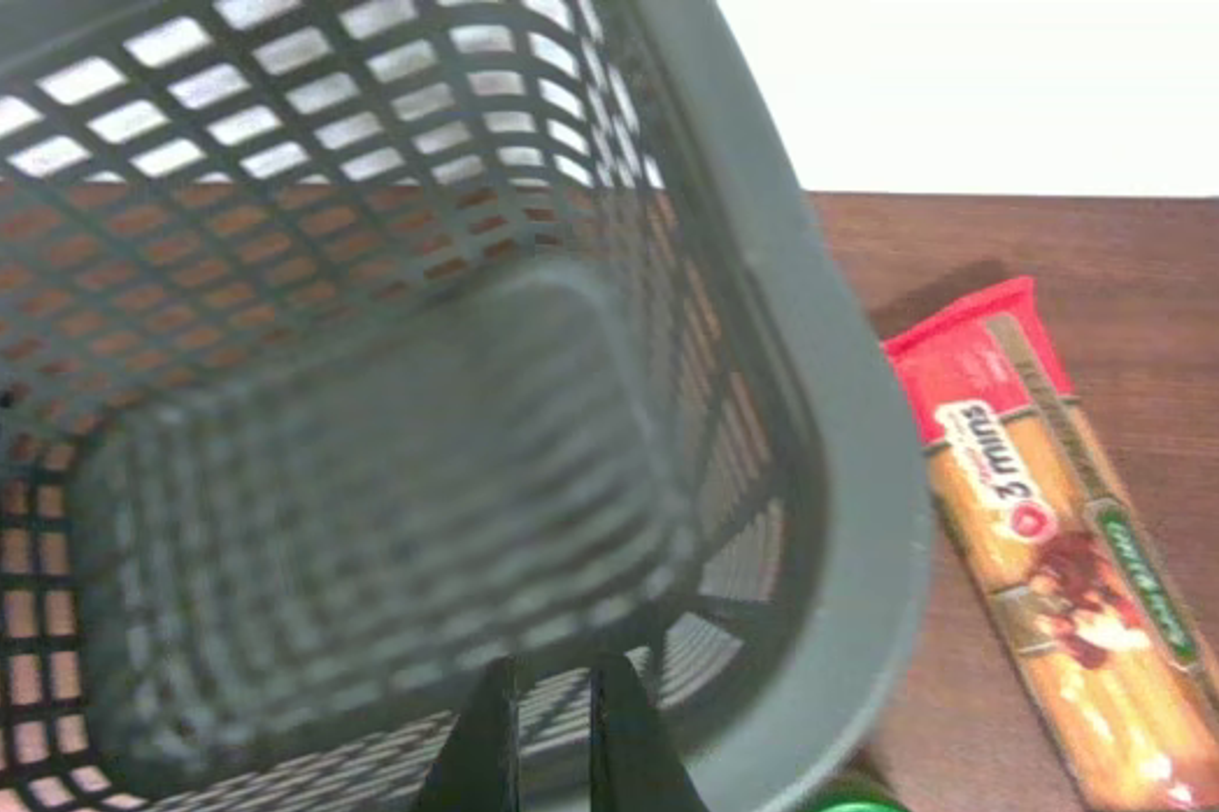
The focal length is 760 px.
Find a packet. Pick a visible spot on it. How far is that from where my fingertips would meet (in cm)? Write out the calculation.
Where the fingertips would meet: pixel (564, 694), depth ≈ 9.5 cm
Packet: pixel (1117, 666), depth ≈ 33.0 cm
Ahead = object depth - fingertip depth = 33.0 - 9.5 = 23.5 cm
Right of the fingertips ≈ 24.4 cm
Down from the fingertips ≈ 7.5 cm
Distance = √(ahead² + right² + down²) = √(23.5² + 24.4² + 7.5²) = 34.7 cm
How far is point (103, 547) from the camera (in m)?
0.455
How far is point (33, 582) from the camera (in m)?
0.420
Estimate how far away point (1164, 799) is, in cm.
31.8
